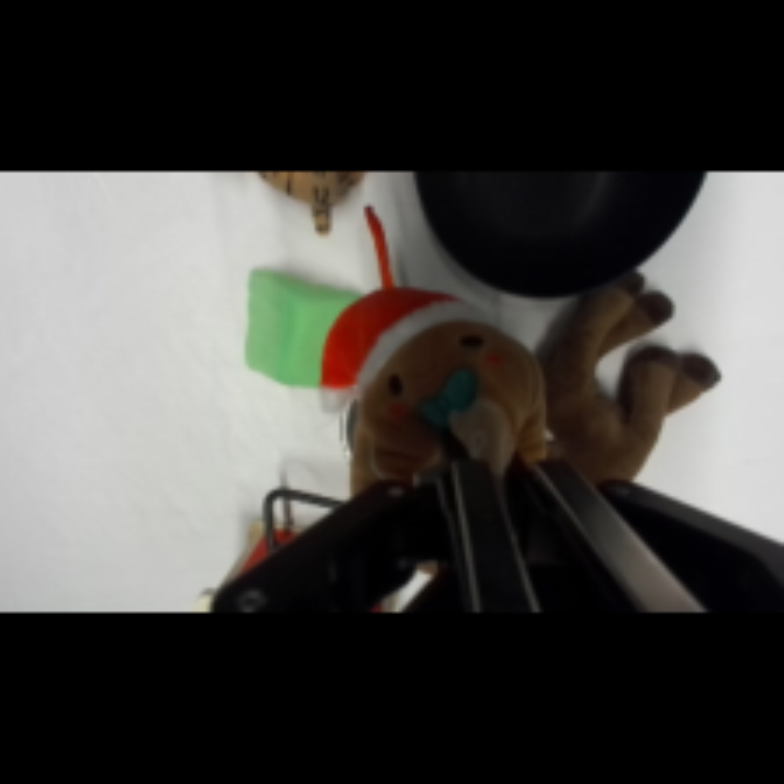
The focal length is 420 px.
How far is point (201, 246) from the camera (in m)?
0.349
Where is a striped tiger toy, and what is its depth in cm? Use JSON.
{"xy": [323, 190], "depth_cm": 29.5}
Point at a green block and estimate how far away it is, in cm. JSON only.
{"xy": [292, 320], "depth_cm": 31.1}
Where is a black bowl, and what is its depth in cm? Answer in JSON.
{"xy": [519, 232], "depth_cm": 31.8}
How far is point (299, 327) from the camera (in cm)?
31.3
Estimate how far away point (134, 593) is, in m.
0.456
